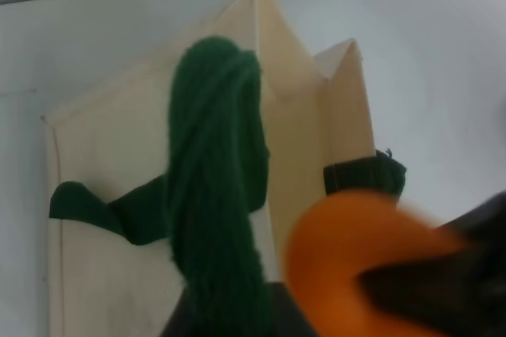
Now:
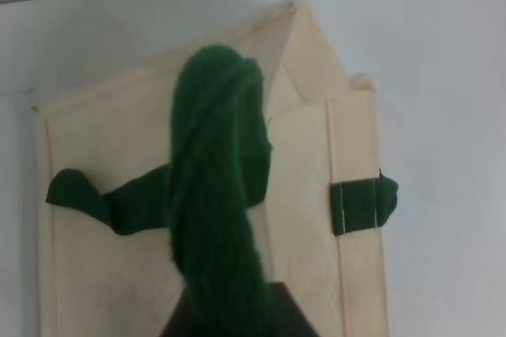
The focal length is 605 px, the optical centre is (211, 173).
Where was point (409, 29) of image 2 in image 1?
[411, 28]
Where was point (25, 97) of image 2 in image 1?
[26, 97]
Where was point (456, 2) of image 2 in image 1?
[458, 1]
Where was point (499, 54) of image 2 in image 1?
[501, 53]
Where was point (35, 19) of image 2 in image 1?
[36, 19]
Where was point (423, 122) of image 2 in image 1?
[425, 121]
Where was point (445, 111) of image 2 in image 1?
[447, 110]
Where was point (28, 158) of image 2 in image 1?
[30, 158]
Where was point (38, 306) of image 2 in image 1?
[41, 307]
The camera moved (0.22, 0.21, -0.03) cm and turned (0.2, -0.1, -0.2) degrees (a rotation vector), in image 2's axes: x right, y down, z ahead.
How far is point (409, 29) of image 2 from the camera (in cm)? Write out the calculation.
Same point in image 1: (411, 28)
Lens distortion: small
Corrected for the turn = (411, 28) rotated by (-0.2, 0.1, 0.2) degrees = (413, 31)
Disparity in x = 413 - 409 = 4 px, too small to triangulate
Depth by eye ≈ 53.3 cm
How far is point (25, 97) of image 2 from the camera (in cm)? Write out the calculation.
Same point in image 1: (26, 97)
Lens distortion: small
Corrected for the turn = (26, 97) rotated by (-0.2, 0.1, 0.2) degrees = (27, 99)
Disparity in x = 27 - 25 = 2 px, too small to triangulate
Depth by eye ≈ 50.7 cm
